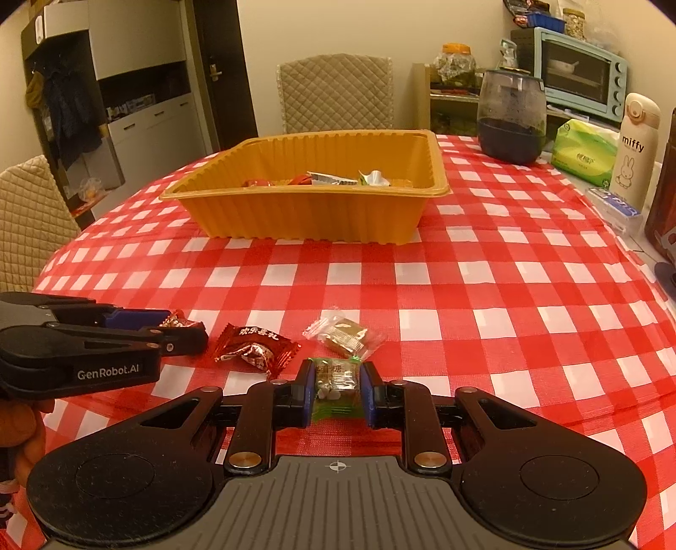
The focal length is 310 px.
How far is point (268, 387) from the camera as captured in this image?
0.297 ft

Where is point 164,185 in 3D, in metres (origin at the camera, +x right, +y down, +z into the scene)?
(-0.332, -0.206, 0.518)

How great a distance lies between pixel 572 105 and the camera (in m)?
0.782

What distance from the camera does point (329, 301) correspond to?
0.777 feet

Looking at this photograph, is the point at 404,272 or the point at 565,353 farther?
the point at 404,272

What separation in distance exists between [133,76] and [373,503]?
2.984 m

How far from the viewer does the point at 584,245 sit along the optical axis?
0.853 ft

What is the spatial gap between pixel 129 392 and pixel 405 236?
0.849 ft

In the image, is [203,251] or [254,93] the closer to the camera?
[203,251]

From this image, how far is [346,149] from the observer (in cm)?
39.5

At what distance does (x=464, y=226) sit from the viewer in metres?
0.298

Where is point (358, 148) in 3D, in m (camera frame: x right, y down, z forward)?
(0.029, -0.191, 0.391)

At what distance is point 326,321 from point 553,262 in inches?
8.56

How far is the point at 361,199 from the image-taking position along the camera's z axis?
243 millimetres

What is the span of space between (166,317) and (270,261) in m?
0.109

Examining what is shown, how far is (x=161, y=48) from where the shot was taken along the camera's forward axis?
6.013 ft

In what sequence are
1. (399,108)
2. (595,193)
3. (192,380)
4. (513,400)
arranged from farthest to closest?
(399,108)
(595,193)
(192,380)
(513,400)

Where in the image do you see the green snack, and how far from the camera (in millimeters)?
(336,387), 127 millimeters
